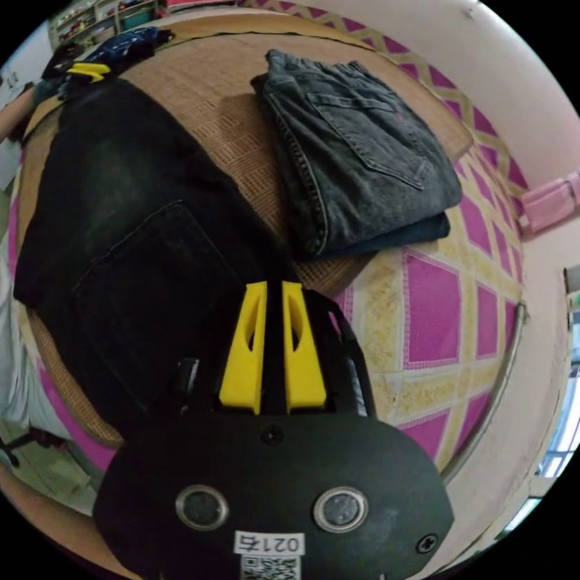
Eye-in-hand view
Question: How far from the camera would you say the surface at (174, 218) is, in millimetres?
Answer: The camera is 193 millimetres from the surface at (174, 218).

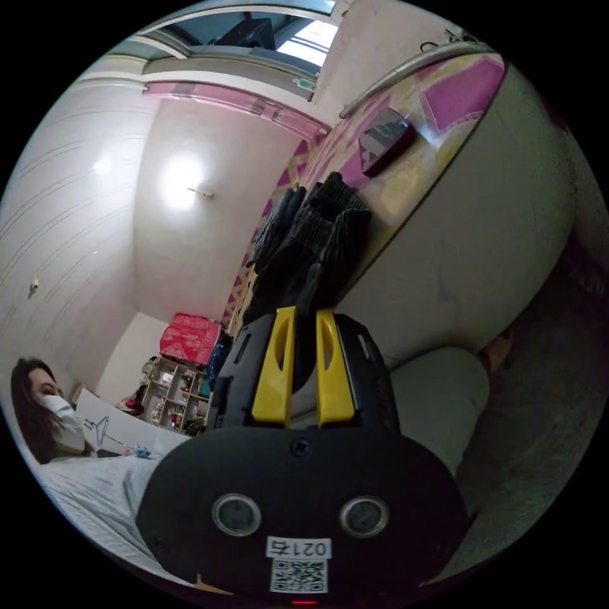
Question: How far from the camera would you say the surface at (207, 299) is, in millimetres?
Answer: The camera is 3013 millimetres from the surface at (207, 299).

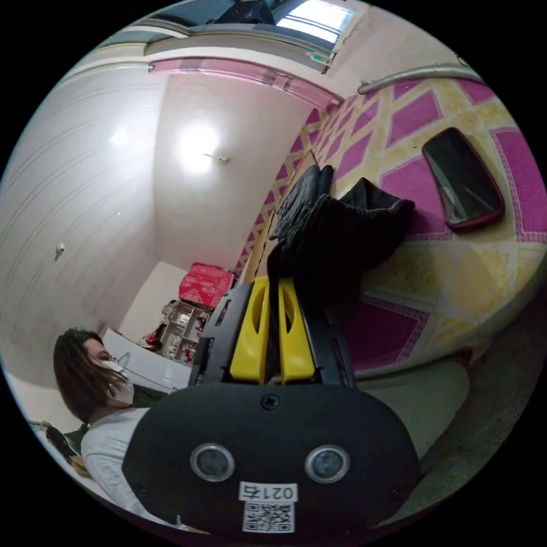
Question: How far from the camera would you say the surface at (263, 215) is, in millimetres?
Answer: The camera is 2441 millimetres from the surface at (263, 215).

